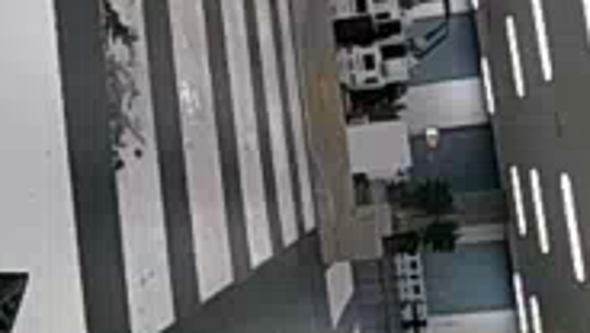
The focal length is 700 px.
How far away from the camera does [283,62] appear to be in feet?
19.219

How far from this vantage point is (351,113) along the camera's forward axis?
9.565 metres

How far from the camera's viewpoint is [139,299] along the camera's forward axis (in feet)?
8.228

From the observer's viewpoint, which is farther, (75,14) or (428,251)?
(428,251)

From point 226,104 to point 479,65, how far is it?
33.313 feet

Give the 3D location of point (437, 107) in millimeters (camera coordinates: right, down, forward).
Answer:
(2738, -1164, 13502)

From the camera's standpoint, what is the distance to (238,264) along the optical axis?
12.587ft

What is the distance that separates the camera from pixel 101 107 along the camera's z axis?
2.354 meters

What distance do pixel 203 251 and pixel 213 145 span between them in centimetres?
59.4

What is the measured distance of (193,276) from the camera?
3112mm

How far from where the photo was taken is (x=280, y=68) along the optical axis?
18.414ft

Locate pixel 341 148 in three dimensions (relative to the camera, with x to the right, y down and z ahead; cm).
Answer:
(49.9, -20.5, 765.8)

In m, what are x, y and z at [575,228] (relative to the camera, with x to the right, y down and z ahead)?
(3.185, 0.696, 8.136)

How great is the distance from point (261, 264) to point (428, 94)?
9.808 metres

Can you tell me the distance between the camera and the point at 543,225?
1022.7 cm

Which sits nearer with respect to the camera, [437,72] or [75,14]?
[75,14]

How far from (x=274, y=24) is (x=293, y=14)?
1115mm

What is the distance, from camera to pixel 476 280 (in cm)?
1376.9

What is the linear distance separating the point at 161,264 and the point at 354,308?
231.08 inches

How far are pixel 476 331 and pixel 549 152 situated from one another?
5.817 metres
